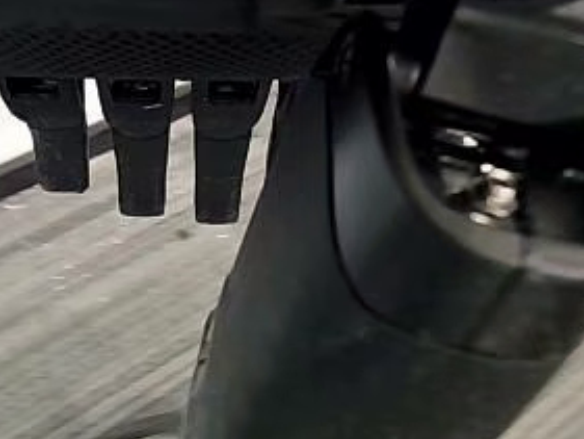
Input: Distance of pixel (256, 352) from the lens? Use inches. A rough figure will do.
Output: 3 in
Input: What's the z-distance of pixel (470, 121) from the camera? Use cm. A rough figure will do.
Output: 6 cm
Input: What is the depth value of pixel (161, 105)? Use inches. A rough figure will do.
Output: 5 in
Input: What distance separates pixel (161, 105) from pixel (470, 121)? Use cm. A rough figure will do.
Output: 7 cm
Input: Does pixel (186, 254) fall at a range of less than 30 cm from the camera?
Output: no
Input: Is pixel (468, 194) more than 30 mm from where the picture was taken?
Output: yes
